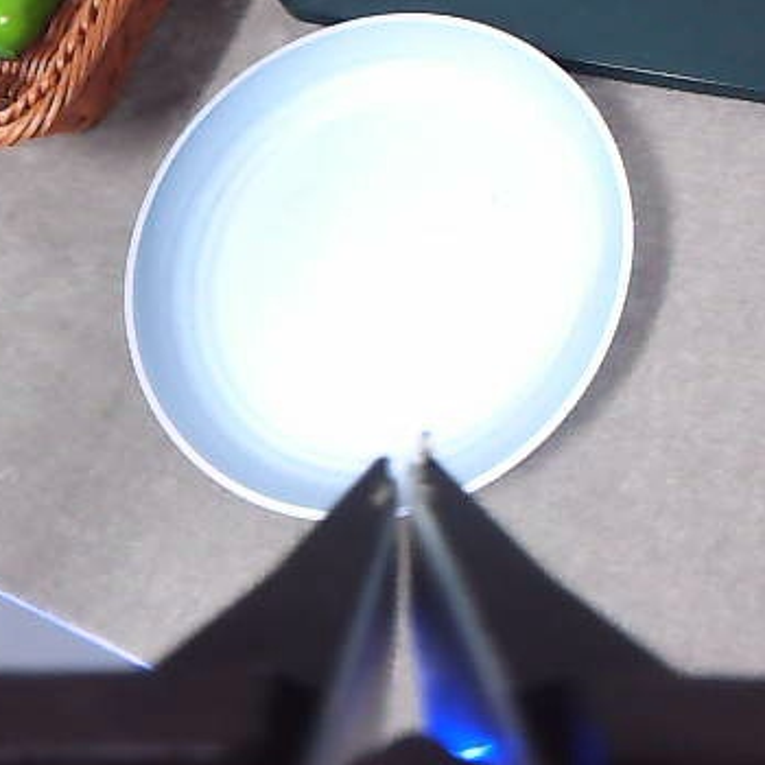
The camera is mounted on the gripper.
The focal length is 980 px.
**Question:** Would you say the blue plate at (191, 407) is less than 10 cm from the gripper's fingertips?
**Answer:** no

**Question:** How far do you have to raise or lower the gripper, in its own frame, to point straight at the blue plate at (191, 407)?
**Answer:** down: 11.4 cm

